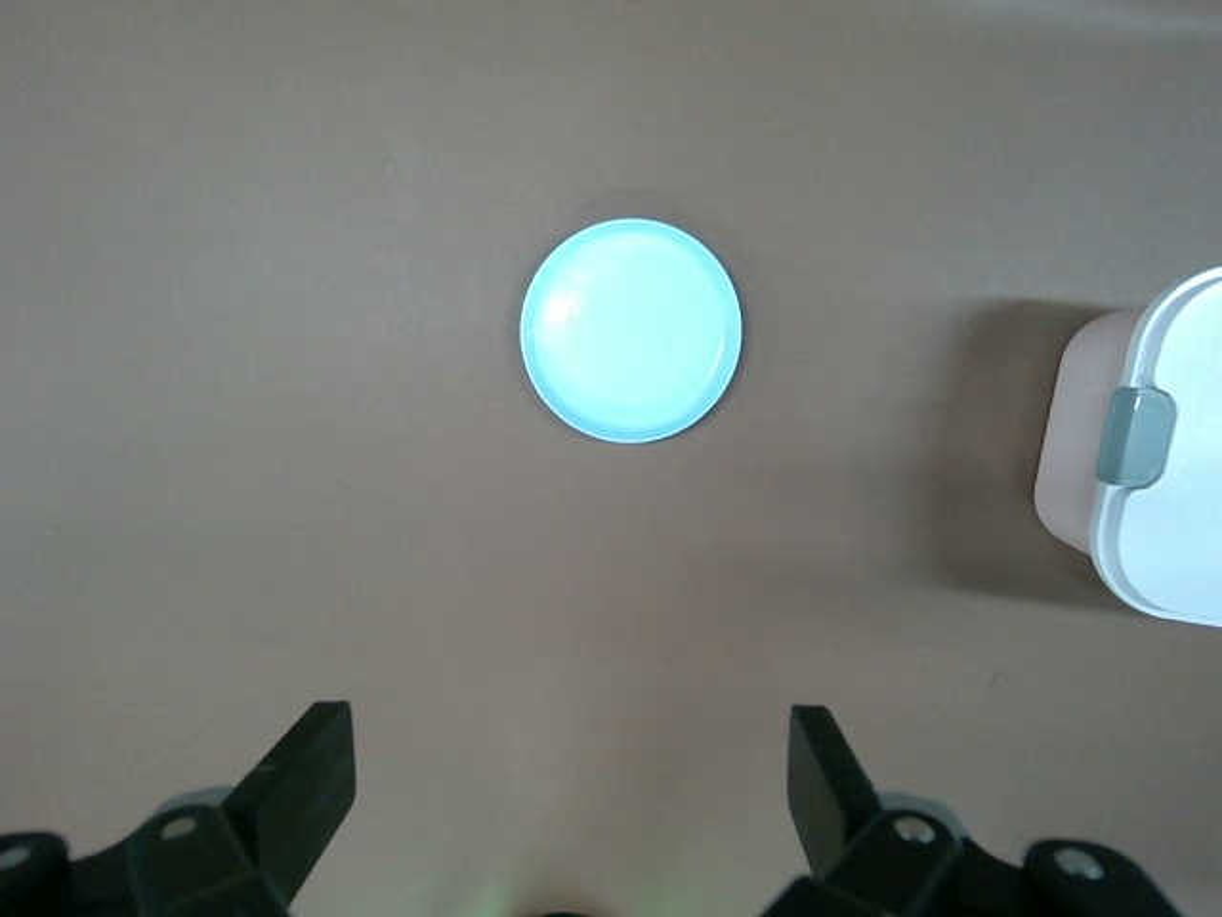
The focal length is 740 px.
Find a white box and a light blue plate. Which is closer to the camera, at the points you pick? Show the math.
White box: at (1175, 537), depth ≈ 49.0 cm
Light blue plate: at (631, 331), depth ≈ 63.4 cm
Comparison: 49.0 < 63.4
Closer: white box
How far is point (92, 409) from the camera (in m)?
0.67
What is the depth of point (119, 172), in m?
0.64
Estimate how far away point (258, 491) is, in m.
0.67
